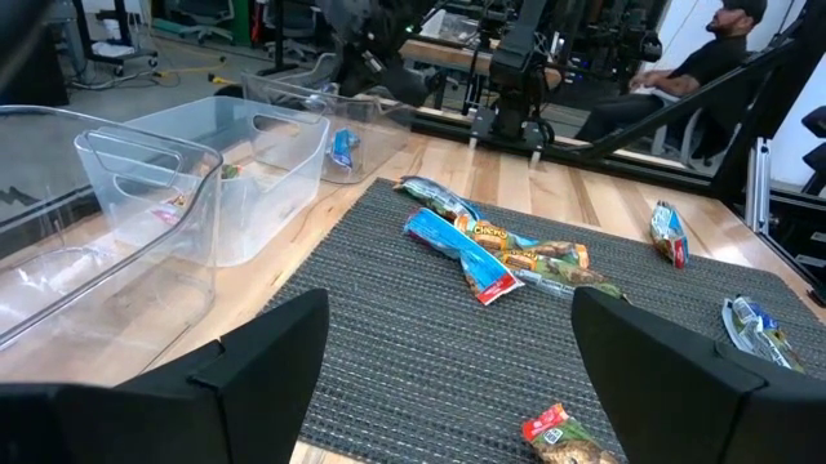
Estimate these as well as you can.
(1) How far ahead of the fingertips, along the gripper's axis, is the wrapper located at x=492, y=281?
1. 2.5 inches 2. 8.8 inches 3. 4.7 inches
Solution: 2. 8.8 inches
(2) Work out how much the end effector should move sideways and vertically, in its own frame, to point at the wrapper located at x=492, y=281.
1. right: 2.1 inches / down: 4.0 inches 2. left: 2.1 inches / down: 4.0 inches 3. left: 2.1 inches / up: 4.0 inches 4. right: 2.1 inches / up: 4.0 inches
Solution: 1. right: 2.1 inches / down: 4.0 inches
